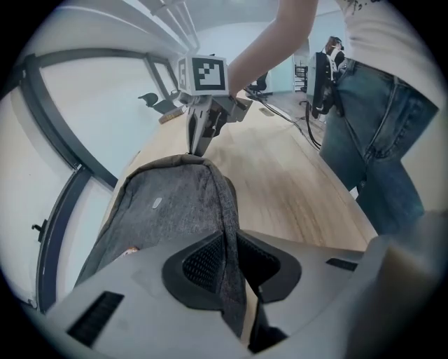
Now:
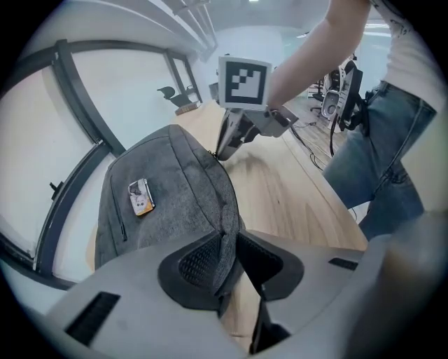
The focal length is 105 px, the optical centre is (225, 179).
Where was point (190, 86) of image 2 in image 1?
[174, 91]
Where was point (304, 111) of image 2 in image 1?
[293, 106]
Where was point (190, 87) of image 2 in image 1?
[174, 91]
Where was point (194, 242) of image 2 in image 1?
on the gripper
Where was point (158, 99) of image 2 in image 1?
[140, 108]
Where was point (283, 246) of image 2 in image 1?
on the gripper
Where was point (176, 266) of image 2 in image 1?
on the gripper
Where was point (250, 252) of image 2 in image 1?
on the gripper
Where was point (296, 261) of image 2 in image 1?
on the gripper
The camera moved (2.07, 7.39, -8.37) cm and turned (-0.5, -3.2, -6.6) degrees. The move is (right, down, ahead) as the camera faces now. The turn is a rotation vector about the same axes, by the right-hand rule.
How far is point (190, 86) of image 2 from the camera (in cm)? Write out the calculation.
In image 1: (174, 91)
Lens distortion: too large to triangulate
Depth by eye ≈ 183.5 cm
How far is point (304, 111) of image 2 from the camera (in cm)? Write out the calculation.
In image 1: (293, 106)
Lens distortion: too large to triangulate
Depth by eye ≈ 202.2 cm
